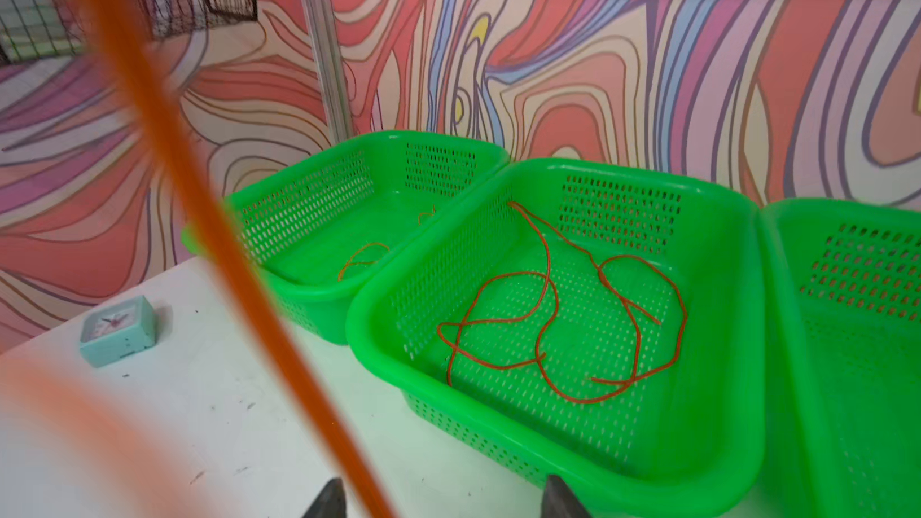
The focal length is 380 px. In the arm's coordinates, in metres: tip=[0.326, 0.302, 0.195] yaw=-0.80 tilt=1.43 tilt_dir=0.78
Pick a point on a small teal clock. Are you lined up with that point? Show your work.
Small teal clock: pixel (117, 330)
Where the gripper would land if lowered straight down: below the image
Gap right in the image ≈ -0.342 m
Gap up in the image ≈ 0.250 m
Image right, in the arm's axes = (cos(yaw), sin(yaw)) = (cos(-0.80), sin(-0.80)) = (0.697, -0.717)
Image up, in the arm's axes = (-sin(yaw), cos(yaw)) = (0.717, 0.697)
Move = gap right * image right + gap up * image up = -0.342 * (0.697, -0.717) + 0.250 * (0.717, 0.697) = (-0.059, 0.419) m
Goal = tip + move = (0.326, 0.302) + (-0.059, 0.419) = (0.267, 0.721) m
Distance to move = sqrt((-0.059)^2 + 0.419^2) = 0.423 m
Lined up (within 0.02 m)? 0.423 >= 0.02, so no
